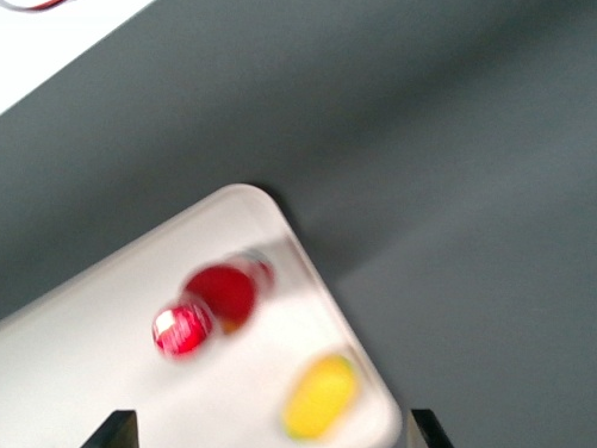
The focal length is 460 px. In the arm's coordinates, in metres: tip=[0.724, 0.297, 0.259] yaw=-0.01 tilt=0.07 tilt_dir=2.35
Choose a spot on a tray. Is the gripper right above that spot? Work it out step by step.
Tray: pixel (43, 391)
Where the gripper would land: (302, 298)
Error right in the image: about -0.244 m
Error up in the image: about -0.084 m
Image right, in the arm's axes = (cos(yaw), sin(yaw)) = (cos(-0.01), sin(-0.01)) = (1.000, -0.010)
Image up, in the arm's axes = (-sin(yaw), cos(yaw)) = (0.010, 1.000)
Move = error right * image right + error up * image up = -0.244 * (1.000, -0.010) + (-0.084) * (0.010, 1.000) = (-0.245, -0.082) m
New position = tip + move = (0.724, 0.297) + (-0.245, -0.082) = (0.479, 0.215) m
Distance to move = sqrt((-0.245)^2 + (-0.082)^2) = 0.258 m
Lined up (within 0.02 m)? 0.258 >= 0.02, so no
